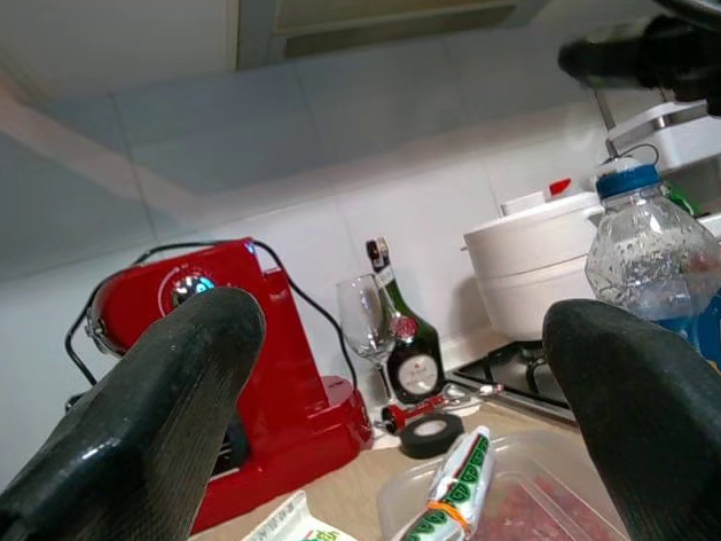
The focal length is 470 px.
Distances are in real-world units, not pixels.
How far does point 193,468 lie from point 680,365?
2.88 inches

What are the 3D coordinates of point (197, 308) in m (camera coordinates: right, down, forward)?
(-0.028, 0.007, 0.080)

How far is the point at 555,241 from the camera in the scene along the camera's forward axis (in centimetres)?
58.9

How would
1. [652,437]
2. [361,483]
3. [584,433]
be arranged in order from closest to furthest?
[652,437]
[584,433]
[361,483]

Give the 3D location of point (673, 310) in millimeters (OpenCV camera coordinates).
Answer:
(160, 20, 235)

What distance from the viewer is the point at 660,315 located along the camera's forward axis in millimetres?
238

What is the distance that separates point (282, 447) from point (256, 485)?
0.045 m

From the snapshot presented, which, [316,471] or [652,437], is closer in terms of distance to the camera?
[652,437]

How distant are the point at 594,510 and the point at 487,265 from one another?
16.93 inches

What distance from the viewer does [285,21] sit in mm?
673

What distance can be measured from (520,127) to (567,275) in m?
0.416

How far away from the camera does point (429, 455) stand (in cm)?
48.0

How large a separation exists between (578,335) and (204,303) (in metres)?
0.069

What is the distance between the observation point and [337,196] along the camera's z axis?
792mm

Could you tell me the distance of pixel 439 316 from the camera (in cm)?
81.5

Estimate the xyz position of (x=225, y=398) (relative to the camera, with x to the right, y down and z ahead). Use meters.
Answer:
(-0.024, 0.023, 0.082)

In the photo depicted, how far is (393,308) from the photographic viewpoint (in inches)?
26.18

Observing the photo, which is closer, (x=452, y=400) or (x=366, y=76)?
(x=452, y=400)

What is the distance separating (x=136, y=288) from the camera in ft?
1.595

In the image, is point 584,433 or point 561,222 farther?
point 561,222

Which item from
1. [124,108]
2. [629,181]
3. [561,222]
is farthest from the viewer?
[124,108]

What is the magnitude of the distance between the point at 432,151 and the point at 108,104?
1.748 ft

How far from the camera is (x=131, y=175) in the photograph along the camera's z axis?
699 millimetres
